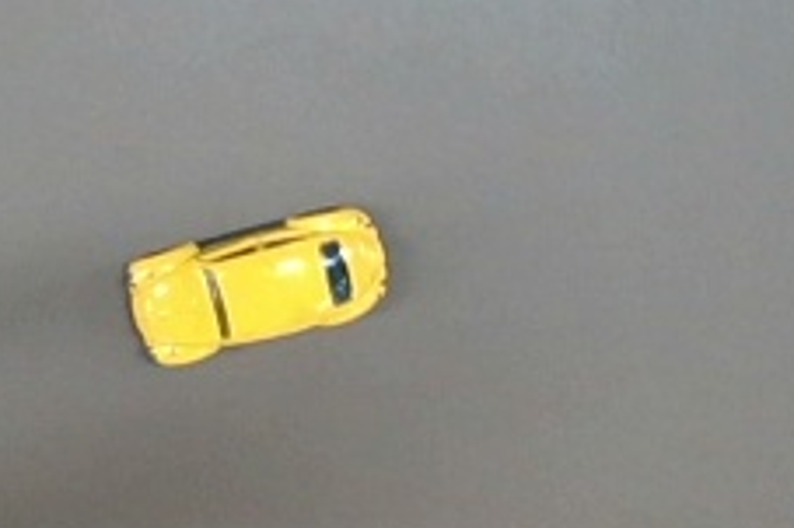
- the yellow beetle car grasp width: 46 mm
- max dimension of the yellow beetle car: 105 mm
